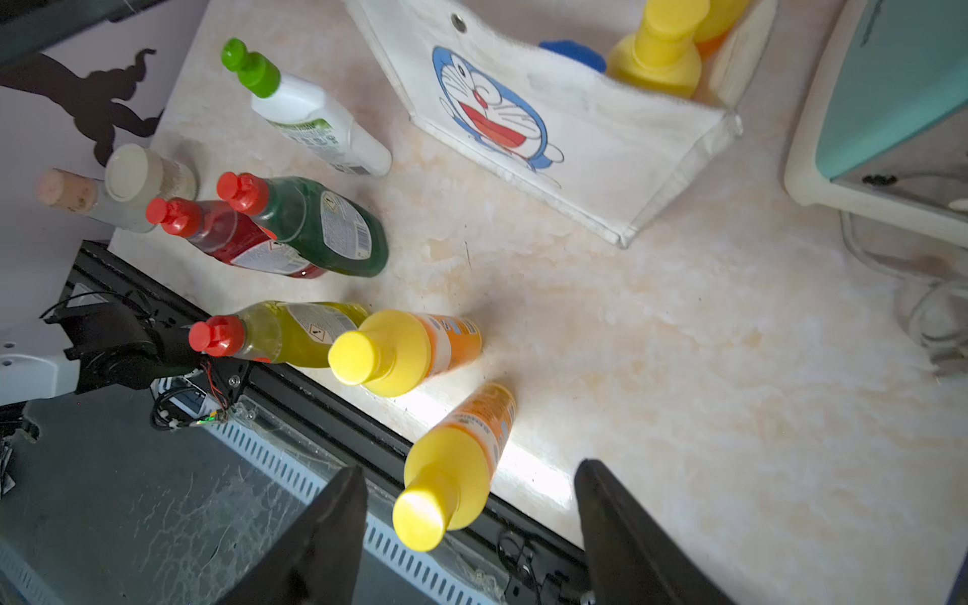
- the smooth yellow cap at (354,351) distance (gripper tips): 0.11 m.
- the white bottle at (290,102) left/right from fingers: 0.17 m to the left.
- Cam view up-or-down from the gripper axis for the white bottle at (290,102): Up.
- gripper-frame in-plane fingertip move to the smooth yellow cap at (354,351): 0.06 m to the left and 0.02 m down.
